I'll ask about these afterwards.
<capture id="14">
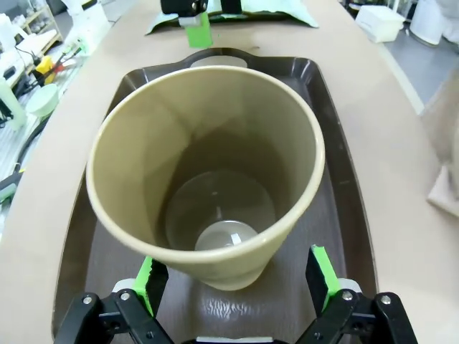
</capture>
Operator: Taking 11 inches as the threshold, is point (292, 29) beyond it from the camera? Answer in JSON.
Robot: {"value": true}
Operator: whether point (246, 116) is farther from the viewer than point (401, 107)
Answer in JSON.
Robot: {"value": false}
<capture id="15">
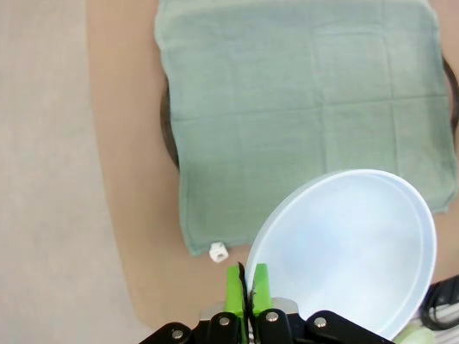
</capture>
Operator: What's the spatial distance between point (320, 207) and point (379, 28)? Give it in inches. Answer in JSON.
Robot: {"value_in": 15.7}
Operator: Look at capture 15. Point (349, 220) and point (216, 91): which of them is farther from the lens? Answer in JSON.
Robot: {"value": "point (216, 91)"}
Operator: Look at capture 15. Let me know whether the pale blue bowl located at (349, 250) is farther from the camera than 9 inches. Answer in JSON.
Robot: {"value": false}
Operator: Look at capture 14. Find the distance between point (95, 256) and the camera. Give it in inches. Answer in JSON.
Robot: {"value_in": 9.1}
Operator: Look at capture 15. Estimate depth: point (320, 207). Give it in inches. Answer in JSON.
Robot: {"value_in": 5.8}
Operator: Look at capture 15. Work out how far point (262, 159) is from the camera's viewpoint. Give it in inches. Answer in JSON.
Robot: {"value_in": 15.8}
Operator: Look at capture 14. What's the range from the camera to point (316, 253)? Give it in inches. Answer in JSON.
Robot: {"value_in": 4.8}
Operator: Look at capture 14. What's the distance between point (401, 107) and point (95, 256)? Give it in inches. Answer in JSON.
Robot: {"value_in": 16.9}
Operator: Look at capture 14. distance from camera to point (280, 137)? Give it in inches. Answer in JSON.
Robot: {"value_in": 5.1}
